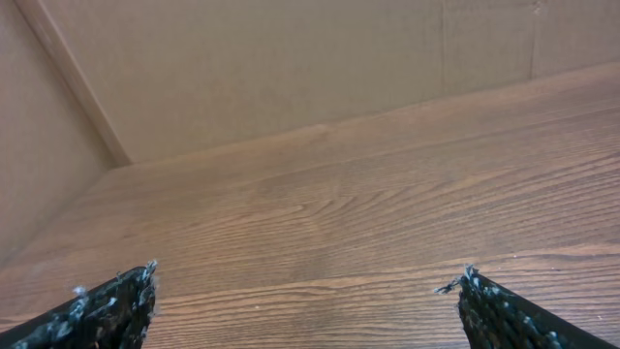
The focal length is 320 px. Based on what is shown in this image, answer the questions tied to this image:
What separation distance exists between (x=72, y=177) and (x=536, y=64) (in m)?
0.903

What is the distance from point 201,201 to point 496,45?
553mm

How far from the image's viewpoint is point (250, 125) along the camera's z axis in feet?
2.092

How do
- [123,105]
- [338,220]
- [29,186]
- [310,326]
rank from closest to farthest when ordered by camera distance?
[310,326] → [338,220] → [29,186] → [123,105]

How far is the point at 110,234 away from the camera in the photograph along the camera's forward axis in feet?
1.551

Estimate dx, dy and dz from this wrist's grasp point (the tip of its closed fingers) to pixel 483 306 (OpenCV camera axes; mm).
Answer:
(47, 1, -12)

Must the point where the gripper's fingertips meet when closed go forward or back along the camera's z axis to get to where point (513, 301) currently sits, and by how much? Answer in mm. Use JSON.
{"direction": "back", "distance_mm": 22}

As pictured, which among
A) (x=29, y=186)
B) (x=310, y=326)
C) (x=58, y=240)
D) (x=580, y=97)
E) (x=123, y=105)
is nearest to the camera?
(x=310, y=326)

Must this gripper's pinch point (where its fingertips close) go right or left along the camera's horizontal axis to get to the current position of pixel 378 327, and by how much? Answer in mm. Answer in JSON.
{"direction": "right", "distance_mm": 54}

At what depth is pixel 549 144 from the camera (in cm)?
38.3

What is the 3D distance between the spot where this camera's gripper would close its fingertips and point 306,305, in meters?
0.204

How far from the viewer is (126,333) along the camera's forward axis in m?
0.083

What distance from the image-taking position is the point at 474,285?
88 millimetres

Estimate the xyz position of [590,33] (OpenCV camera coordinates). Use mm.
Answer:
(459, -233, 512)

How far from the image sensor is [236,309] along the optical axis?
297 mm

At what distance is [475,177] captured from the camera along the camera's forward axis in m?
0.368

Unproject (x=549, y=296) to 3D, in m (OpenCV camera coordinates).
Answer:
(0.179, 0.091, 0.234)

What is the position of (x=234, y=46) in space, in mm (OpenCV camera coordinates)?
(-136, -231, 561)

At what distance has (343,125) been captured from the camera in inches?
23.14

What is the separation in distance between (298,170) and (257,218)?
0.114m

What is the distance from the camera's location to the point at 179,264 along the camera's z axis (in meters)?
0.373

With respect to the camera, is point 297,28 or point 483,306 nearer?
point 483,306

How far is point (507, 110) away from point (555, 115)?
6.4 centimetres

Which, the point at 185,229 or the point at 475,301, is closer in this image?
the point at 475,301

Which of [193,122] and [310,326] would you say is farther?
[193,122]

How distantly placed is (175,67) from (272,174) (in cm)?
29.4

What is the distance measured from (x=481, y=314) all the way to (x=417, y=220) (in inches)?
10.20
